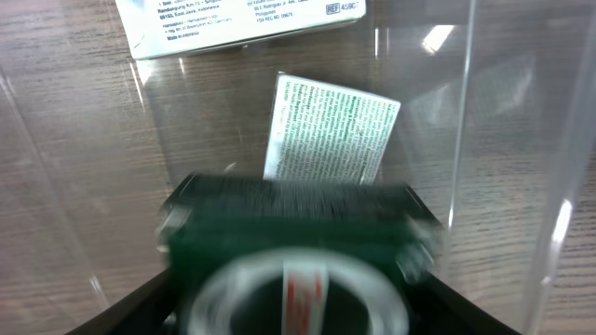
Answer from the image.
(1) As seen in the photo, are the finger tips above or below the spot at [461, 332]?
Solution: In the photo, the finger tips are above the spot at [461, 332].
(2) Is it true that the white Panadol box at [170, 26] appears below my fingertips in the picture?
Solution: No.
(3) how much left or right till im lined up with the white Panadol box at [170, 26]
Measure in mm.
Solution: For the white Panadol box at [170, 26]: 40 millimeters to the left.
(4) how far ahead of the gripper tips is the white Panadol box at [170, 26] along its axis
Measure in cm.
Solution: That'd be 3.6 centimeters.
